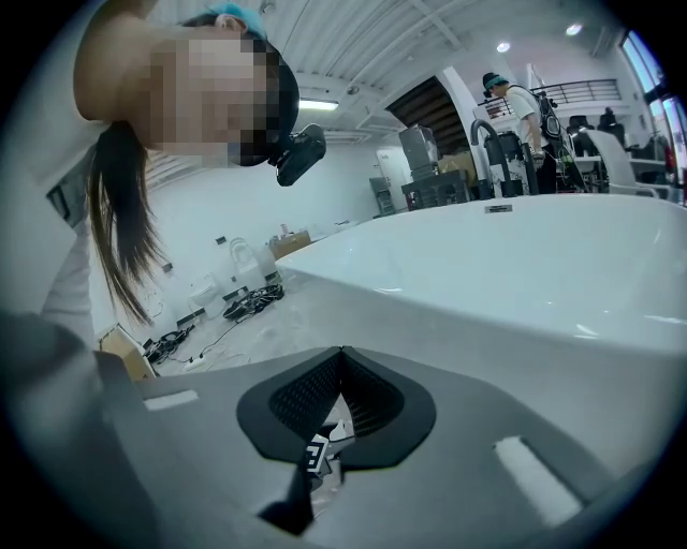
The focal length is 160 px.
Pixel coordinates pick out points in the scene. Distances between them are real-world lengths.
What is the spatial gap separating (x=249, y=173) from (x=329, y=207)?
1797 millimetres

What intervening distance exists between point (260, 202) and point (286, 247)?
48.92 inches

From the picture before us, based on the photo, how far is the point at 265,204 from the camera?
9.309 ft

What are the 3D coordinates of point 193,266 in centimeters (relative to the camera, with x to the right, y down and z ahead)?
(-265.3, -6.0, 226.4)

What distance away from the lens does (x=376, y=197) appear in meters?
4.030

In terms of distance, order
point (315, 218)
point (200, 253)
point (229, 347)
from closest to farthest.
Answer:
point (229, 347) → point (200, 253) → point (315, 218)

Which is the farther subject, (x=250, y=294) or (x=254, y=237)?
(x=254, y=237)

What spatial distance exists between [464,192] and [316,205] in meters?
2.793

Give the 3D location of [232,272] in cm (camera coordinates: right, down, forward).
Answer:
(-204.9, 5.5, 263.8)

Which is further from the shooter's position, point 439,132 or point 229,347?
point 439,132

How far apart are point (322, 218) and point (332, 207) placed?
0.362 m

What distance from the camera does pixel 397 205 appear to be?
4648 mm

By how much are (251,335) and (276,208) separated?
2.512 m

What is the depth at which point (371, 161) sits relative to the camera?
403.3 centimetres

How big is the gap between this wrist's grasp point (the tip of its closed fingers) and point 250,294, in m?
2.157

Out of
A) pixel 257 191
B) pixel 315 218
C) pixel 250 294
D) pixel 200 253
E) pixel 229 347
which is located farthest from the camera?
pixel 315 218

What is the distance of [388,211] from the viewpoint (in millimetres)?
4194

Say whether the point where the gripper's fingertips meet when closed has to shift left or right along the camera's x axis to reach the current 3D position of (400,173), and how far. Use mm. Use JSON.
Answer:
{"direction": "right", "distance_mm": 1824}

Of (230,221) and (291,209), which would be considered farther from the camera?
(291,209)

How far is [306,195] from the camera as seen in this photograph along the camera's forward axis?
3.236m

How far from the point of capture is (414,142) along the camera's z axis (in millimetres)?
2482

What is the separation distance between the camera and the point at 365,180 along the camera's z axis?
396.8cm

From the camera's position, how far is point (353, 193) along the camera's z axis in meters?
3.829

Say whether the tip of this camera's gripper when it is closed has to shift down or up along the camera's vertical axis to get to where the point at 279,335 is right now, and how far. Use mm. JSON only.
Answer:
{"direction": "down", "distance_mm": 447}

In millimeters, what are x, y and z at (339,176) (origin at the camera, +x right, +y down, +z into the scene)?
(-114, -2244, 3587)

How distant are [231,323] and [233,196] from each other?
2.282 metres

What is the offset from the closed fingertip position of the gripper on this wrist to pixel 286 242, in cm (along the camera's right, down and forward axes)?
(-88.8, -46.9, 229.3)
